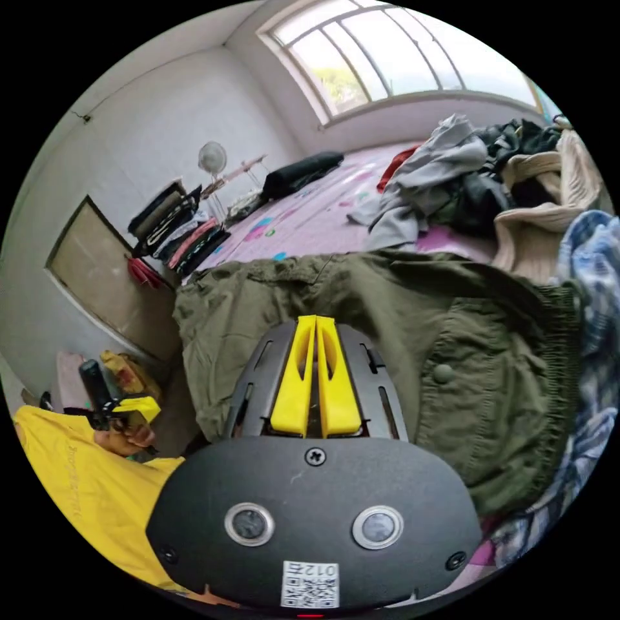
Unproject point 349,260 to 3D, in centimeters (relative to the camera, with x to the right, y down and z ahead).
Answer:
(6.3, -8.2, 26.5)

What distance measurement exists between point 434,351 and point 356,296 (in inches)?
4.36

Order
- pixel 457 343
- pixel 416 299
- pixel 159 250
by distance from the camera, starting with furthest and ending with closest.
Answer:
1. pixel 159 250
2. pixel 416 299
3. pixel 457 343

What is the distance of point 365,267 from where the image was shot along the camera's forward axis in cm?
24.4

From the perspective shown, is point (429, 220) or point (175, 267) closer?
point (429, 220)

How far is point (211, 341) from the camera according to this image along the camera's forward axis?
0.314 m

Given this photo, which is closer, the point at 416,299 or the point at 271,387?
the point at 271,387

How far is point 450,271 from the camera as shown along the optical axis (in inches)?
6.46

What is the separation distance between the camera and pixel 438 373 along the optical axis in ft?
0.433

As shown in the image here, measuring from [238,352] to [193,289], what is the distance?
0.449 metres

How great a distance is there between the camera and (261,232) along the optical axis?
0.714 metres

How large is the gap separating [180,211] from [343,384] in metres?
1.159

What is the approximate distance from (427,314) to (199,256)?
1.138 m

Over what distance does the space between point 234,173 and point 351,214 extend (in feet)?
4.749

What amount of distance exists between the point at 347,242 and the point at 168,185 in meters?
1.057

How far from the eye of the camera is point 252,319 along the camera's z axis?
31.2 centimetres

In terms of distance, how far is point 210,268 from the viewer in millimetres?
650

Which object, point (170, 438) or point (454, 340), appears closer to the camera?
point (454, 340)

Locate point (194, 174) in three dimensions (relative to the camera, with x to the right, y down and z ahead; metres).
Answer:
(-1.196, -1.471, 1.335)

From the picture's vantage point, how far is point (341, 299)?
0.226m

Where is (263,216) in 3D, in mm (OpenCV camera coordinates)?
(-250, -552, 925)

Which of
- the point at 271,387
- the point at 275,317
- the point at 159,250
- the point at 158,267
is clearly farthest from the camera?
the point at 158,267

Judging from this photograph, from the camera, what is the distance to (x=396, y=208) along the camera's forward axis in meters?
0.307
